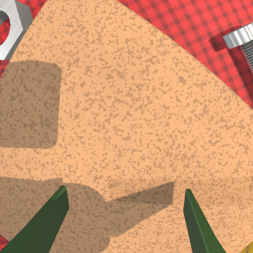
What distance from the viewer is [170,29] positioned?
12.9cm

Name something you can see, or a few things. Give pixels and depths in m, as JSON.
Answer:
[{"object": "box", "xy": [122, 140], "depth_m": 0.126}]

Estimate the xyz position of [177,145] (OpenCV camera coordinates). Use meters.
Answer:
(0.029, 0.011, 0.124)

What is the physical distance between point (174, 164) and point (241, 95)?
0.216ft

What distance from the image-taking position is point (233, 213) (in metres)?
0.133

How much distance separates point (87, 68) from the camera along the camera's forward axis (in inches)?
4.61

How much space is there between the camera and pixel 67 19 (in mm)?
111

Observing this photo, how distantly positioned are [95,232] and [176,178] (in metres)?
0.069

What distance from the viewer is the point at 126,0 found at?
0.126 m

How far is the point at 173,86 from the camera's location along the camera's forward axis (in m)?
0.116

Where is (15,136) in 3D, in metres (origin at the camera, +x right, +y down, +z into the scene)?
(-0.070, 0.006, 0.131)

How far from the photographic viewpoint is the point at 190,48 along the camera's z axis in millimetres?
131

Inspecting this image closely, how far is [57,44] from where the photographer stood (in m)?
0.115

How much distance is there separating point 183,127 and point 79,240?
10.9 centimetres
